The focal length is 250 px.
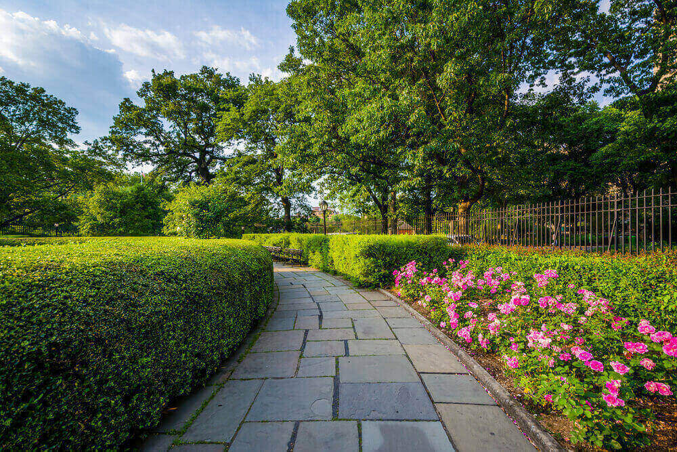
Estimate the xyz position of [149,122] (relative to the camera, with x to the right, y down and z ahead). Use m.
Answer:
(-14.63, -8.04, 19.61)

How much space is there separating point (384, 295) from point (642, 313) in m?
3.22

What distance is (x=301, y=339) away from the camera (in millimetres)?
3020

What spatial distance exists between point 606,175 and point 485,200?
19.5ft

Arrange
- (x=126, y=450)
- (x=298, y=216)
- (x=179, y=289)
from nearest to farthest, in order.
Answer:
(x=126, y=450), (x=179, y=289), (x=298, y=216)

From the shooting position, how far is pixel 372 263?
210 inches

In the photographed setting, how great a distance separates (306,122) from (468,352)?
12429 millimetres

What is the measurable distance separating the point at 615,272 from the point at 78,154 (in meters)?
20.9

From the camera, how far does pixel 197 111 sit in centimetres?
2066

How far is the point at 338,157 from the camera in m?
11.1

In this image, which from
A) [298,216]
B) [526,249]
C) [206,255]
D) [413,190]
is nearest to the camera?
[206,255]

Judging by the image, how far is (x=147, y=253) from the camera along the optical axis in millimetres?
2412

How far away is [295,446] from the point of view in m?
1.54

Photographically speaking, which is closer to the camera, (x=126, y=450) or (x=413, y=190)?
(x=126, y=450)

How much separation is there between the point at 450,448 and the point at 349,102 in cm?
1044

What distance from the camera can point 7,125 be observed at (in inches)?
450

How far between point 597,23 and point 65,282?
15.6 m

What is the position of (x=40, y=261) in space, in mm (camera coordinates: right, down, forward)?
(-1894, 228, 1608)

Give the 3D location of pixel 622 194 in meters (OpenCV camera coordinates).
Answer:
(5.03, -0.55, 4.47)

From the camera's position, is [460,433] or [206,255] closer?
[460,433]

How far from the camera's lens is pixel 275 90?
16.0 metres

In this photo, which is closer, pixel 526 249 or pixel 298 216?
pixel 526 249

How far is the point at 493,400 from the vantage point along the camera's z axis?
1933 millimetres
